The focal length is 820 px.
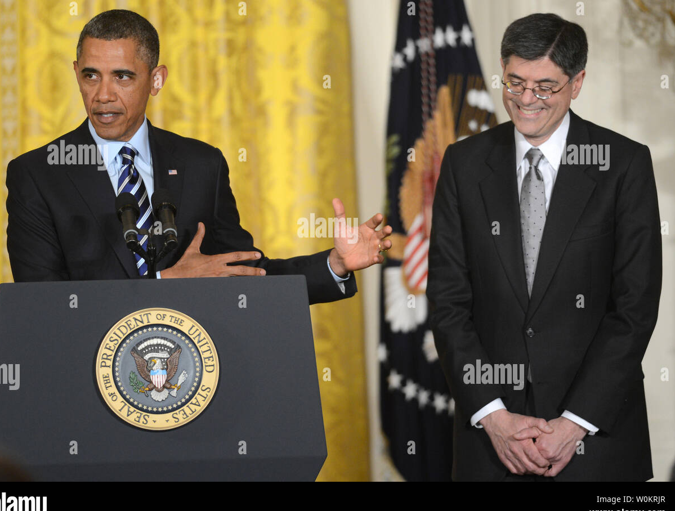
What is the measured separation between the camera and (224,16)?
4.07 metres

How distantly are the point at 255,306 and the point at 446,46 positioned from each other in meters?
2.53

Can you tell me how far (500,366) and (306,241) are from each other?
1854 mm

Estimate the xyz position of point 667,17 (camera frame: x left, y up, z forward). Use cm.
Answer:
(-166, 120, 414)

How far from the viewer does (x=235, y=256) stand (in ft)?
7.04

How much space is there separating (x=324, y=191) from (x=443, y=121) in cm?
68

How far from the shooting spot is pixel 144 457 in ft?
5.53

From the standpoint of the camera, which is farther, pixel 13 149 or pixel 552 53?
pixel 13 149

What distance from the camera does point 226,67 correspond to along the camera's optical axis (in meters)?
4.08

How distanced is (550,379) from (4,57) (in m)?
3.10

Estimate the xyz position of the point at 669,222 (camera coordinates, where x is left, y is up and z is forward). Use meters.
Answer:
(-1.67, 0.17, 4.13)

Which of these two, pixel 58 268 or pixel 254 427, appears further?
pixel 58 268

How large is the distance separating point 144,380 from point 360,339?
2.44m

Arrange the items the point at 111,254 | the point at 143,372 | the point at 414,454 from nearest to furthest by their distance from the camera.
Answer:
the point at 143,372, the point at 111,254, the point at 414,454

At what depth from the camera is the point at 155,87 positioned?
8.87ft

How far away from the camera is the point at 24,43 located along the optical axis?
4.00 metres

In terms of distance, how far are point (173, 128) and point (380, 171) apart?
1.05m

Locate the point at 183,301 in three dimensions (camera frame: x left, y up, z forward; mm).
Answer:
(337, -100, 1783)

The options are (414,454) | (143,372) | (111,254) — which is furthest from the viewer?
(414,454)

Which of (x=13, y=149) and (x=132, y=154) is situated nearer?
(x=132, y=154)

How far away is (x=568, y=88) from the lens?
245 cm

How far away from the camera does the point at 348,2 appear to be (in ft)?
13.6

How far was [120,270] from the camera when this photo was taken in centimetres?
231
